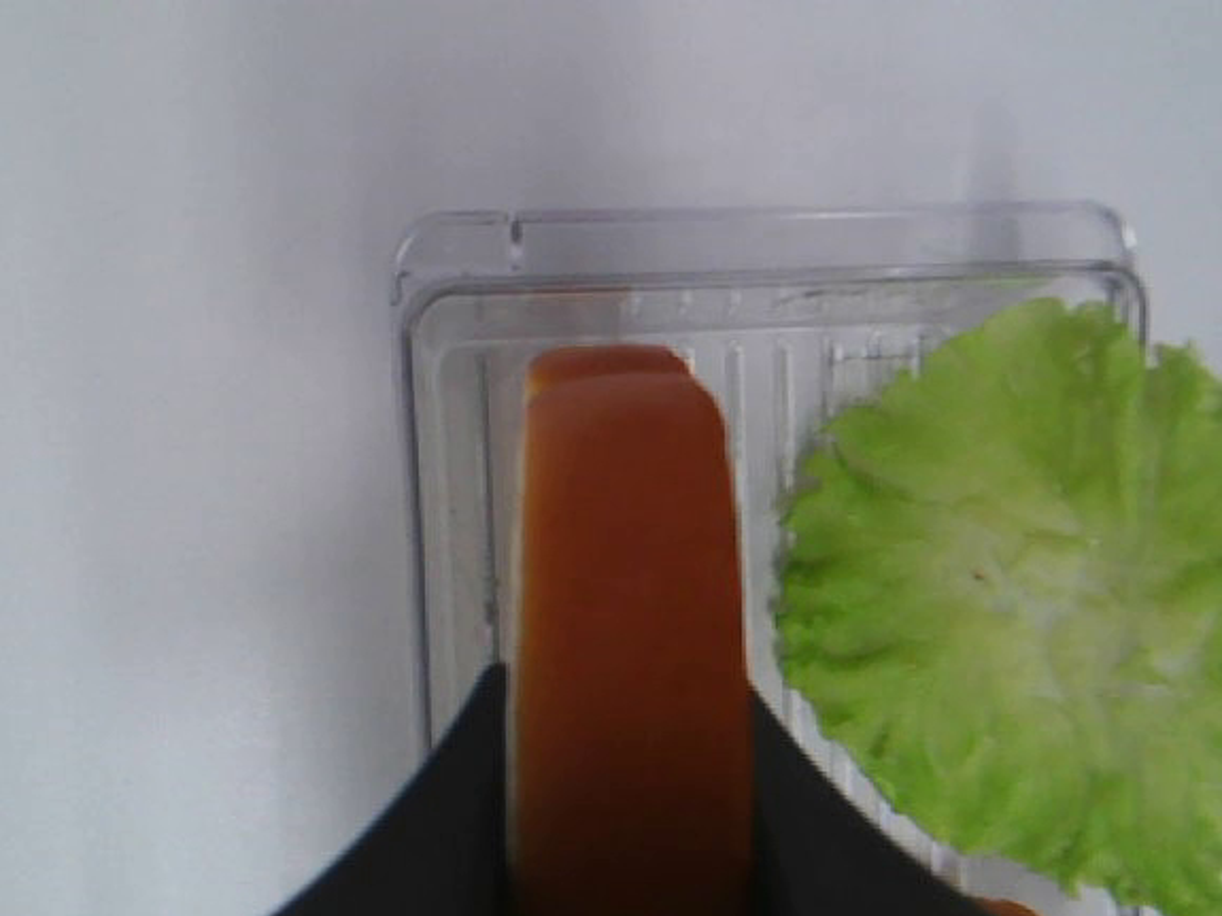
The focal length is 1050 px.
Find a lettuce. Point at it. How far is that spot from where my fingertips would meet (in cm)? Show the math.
Where the fingertips would meet: pixel (605, 738), depth ≈ 12.1 cm
Lettuce: pixel (1031, 606), depth ≈ 21.4 cm
Ahead = object depth - fingertip depth = 21.4 - 12.1 = 9.3 cm
Right of the fingertips ≈ 8.6 cm
Down from the fingertips ≈ -0.3 cm
Straight-line distance = √(ahead² + right² + down²) = √(9.3² + 8.6² + (-0.3)²) = 12.7 cm
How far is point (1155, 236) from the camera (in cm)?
24.8
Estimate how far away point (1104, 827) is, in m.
0.20
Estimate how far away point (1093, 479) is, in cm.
19.6
